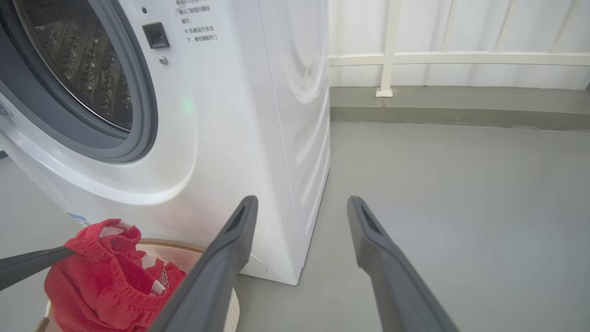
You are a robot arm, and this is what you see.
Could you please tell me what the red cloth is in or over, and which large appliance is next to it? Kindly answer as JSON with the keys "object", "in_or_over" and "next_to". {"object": "red cloth", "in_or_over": "basket", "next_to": "washing machine"}
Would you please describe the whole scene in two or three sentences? A white front-loading washing machine stands on a smooth grey floor, with a red garment at a light-coloured basket in front of it. A white railing runs along a raised ledge in the background. Dark gripper fingers reach into view from the bottom of the picture, and another dark tip at the left touches the red garment.
Does point (276, 171) appear deeper in the image than point (425, 203)? nope
From the camera, how far is point (42, 203)? Measured from the camera, point (42, 203) is 75.0 cm away.
Measure the straight-line distance from point (224, 36) to the white railing at pixel (387, 60). The actual distance between point (224, 36) and the white railing at pixel (387, 60) is close to 84.4 cm.
Is the camera more than 59 cm away from the white railing at pixel (387, 60)? yep
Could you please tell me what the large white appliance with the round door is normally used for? It is normally used for washing clothes and other laundry.
